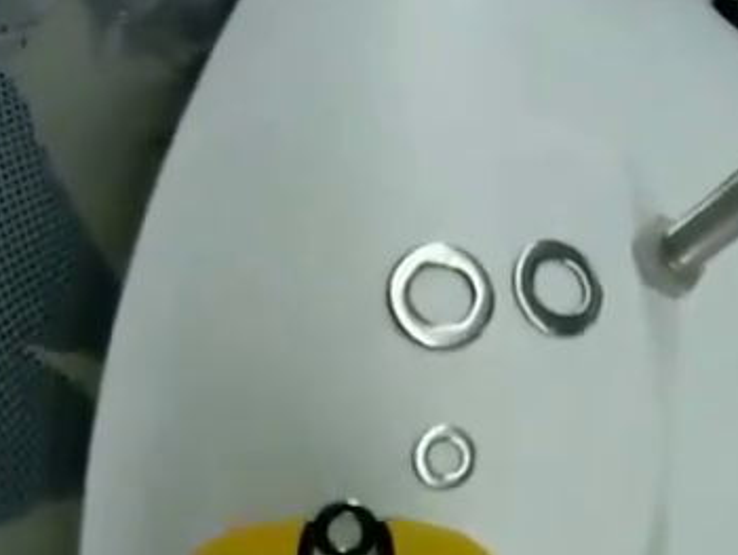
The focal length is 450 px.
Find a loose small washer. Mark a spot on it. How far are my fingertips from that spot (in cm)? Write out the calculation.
Where the fingertips would meet: at (343, 531), depth ≈ 12.5 cm
Loose small washer: at (443, 452), depth ≈ 12.8 cm
Forward = object depth − fingertip depth = 12.8 − 12.5 = 0.3 cm
Right of the fingertips ≈ 3.0 cm
Down from the fingertips ≈ -2.4 cm
Straight-line distance = √(forward² + right² + down²) = √(0.3² + 3.0² + (-2.4)²) = 3.9 cm
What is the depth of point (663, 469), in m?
0.122
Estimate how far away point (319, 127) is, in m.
0.164
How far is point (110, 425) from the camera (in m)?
0.132
